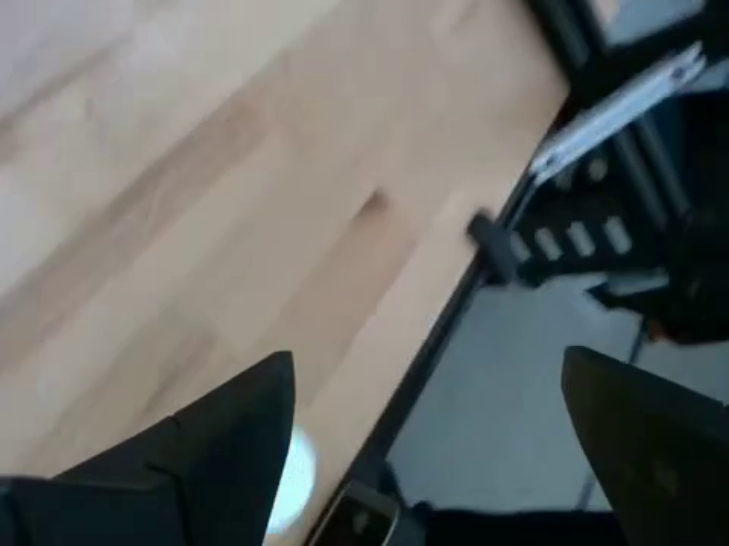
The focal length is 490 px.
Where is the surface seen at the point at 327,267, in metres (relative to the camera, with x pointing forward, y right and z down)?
(0.274, -0.020, -0.003)

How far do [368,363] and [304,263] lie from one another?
70 millimetres

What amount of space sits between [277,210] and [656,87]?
1.049 ft

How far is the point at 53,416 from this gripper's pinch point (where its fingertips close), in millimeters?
163

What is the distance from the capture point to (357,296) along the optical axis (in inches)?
11.18

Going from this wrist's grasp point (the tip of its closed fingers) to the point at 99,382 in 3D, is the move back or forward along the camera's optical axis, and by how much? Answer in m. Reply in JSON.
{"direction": "forward", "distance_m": 0.095}

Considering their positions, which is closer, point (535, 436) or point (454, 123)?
point (454, 123)

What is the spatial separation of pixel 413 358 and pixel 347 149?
0.437 ft

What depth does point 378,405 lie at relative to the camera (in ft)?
0.941

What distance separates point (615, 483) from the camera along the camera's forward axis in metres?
0.085

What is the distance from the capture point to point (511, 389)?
59.97 inches

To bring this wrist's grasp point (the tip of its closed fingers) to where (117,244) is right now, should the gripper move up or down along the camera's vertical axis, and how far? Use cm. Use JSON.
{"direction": "up", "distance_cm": 3.2}

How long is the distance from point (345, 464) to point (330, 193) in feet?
0.497

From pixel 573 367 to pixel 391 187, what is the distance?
0.220 metres

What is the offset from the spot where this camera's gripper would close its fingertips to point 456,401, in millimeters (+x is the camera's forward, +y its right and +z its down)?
(1265, 245, 342)

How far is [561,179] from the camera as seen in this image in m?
0.514

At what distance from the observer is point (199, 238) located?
0.233 m

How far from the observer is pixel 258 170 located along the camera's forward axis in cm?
25.4

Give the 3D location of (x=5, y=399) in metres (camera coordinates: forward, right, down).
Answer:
(0.185, -0.133, 0.047)

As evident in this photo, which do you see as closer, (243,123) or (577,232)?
(243,123)

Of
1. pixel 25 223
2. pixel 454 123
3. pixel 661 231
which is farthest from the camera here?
pixel 661 231

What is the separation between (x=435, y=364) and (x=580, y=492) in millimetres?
1752

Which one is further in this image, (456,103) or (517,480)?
(517,480)

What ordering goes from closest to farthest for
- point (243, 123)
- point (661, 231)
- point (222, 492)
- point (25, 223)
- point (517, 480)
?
point (222, 492), point (25, 223), point (243, 123), point (661, 231), point (517, 480)

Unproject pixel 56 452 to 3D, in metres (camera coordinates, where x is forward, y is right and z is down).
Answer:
(0.193, -0.120, 0.070)

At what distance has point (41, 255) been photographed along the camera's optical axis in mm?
196

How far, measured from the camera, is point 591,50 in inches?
17.06
